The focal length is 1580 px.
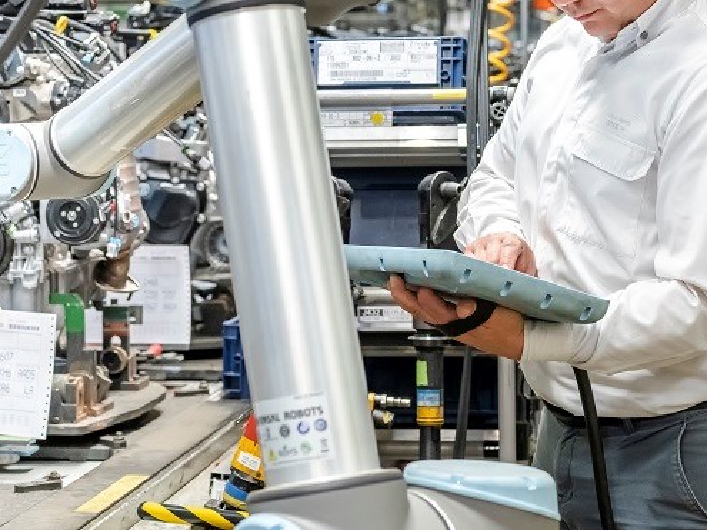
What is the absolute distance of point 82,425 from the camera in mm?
4015

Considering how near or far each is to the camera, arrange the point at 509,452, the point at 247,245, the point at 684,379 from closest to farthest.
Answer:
the point at 247,245, the point at 684,379, the point at 509,452

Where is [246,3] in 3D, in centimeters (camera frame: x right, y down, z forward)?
(-9, -21, 127)

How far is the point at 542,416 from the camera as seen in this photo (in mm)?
2534

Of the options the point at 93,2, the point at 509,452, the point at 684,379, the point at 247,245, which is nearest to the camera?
the point at 247,245

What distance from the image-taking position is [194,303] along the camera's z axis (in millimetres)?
5893

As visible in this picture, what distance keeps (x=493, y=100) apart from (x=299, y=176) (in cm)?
299

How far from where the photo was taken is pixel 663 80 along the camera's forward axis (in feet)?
7.12

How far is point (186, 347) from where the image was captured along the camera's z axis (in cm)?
549

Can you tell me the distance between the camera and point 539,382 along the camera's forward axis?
234cm

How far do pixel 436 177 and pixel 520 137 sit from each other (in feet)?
1.71

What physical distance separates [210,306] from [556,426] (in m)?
3.58

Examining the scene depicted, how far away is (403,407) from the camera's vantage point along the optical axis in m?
4.19

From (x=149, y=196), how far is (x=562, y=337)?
3.67m

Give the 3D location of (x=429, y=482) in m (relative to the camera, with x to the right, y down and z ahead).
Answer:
(0.07, 0.19, 1.39)

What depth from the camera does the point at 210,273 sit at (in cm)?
609

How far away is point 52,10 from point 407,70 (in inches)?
53.4

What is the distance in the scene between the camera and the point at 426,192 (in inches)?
117

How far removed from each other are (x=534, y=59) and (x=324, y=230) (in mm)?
1345

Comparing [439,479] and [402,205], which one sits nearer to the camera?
[439,479]

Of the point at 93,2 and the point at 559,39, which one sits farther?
the point at 93,2

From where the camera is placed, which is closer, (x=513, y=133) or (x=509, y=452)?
(x=513, y=133)

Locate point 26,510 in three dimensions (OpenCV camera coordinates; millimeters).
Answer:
(-697, 523, 3356)
